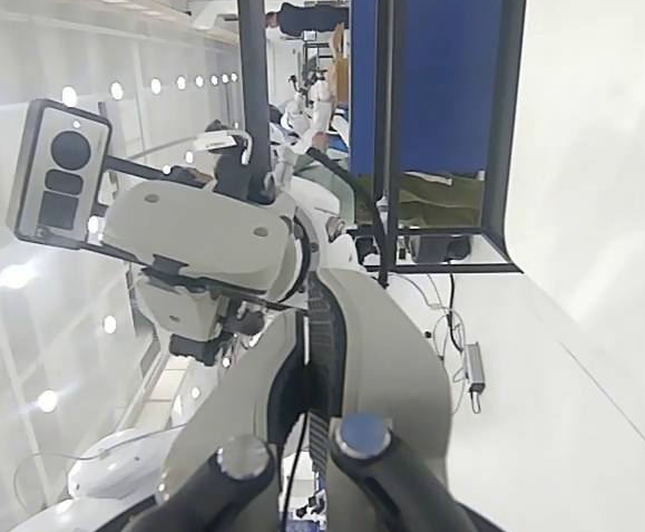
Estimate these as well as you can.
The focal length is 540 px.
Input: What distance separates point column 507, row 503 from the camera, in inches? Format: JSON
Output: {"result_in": 95}
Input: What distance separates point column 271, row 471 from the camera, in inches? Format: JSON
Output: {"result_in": 3}
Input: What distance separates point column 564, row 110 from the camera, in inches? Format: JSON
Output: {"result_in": 23}
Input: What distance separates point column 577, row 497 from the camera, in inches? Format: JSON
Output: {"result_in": 72}
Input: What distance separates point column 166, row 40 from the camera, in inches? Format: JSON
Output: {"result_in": 267}
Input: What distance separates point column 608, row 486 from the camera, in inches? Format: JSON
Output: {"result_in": 65}
